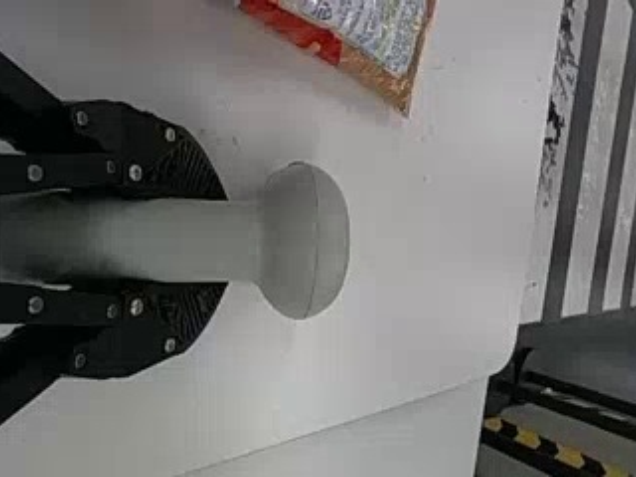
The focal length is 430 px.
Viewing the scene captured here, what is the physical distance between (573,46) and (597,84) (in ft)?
1.549

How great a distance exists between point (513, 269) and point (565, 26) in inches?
93.97

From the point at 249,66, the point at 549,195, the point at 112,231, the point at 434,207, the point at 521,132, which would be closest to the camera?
the point at 112,231

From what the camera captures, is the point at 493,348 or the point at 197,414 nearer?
the point at 197,414

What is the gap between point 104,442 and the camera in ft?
0.672

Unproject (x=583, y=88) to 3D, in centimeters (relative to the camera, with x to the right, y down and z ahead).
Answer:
(161.1, -91.3, 246.2)

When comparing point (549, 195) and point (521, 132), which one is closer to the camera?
point (521, 132)

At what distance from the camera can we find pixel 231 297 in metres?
0.238

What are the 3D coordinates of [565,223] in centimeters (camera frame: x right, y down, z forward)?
(152.6, -9.1, 252.2)

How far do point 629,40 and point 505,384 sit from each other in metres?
2.708

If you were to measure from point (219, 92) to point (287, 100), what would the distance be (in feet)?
0.134

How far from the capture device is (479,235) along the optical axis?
39.9 centimetres

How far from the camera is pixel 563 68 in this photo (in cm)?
224.4

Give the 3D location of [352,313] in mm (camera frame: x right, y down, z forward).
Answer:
(25, 52, 299)

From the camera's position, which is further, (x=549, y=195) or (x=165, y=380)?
(x=549, y=195)

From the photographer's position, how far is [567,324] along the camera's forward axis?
2.752 metres

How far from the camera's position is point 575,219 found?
102.95 inches

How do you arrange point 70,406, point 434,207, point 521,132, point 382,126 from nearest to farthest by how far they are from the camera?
point 70,406
point 382,126
point 434,207
point 521,132

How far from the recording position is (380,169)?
0.300 meters

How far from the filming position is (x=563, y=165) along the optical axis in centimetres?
240.1

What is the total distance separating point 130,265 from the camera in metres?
0.156

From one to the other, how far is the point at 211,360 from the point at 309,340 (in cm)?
6.5
